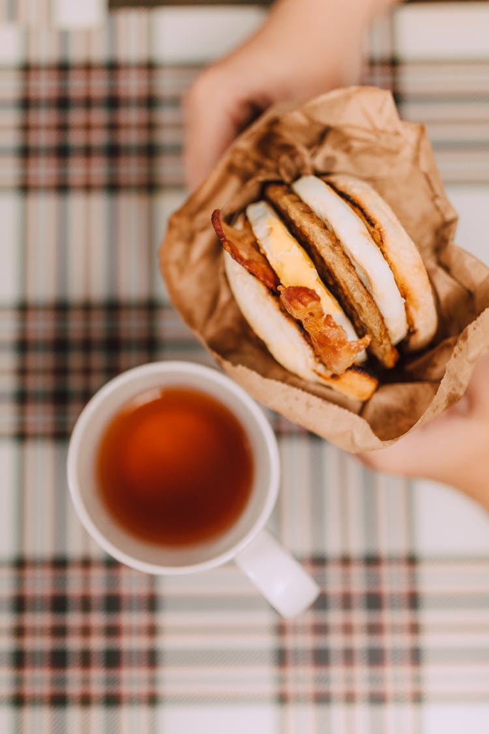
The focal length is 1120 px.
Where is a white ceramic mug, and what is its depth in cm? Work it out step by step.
Pixel: (233, 539)
Edges: (96, 394), (307, 605)
Size in pixels = sqrt((307 - 96)**2 + (605 - 394)**2) = 298 px
True size ~ 11.8 cm
Depth = focal length * true size / size in pixels = 1120 * 11.8 / 298 = 44.3 cm
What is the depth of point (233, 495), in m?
0.462
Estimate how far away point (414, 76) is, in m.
0.490
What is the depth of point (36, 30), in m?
0.493
